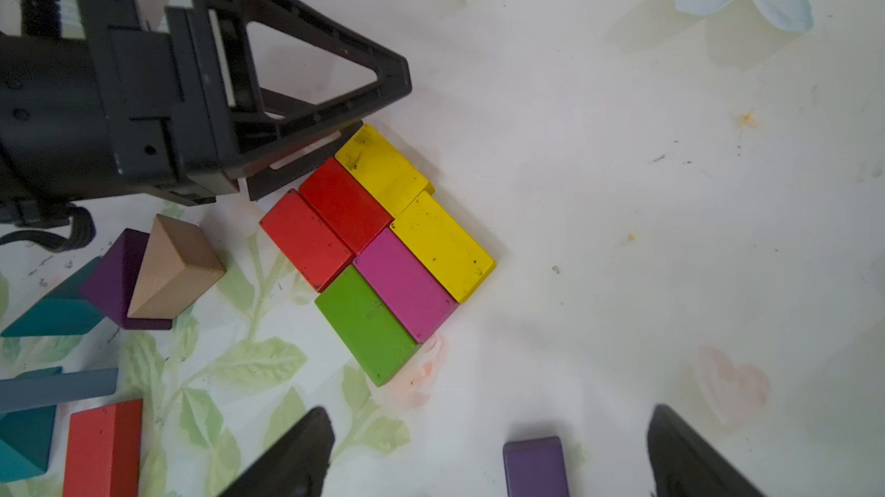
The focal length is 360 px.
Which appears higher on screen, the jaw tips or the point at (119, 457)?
The jaw tips
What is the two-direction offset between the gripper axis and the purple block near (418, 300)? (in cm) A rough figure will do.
4 left; 4 down
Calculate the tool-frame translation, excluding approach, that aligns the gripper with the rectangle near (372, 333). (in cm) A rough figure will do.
7 left; 5 down
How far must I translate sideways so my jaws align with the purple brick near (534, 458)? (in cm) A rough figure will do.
2 right
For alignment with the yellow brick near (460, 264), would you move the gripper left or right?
left
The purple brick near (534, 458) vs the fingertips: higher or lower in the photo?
Lower
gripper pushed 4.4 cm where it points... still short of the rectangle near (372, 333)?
Yes
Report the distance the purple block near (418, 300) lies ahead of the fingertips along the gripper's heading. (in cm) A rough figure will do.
10
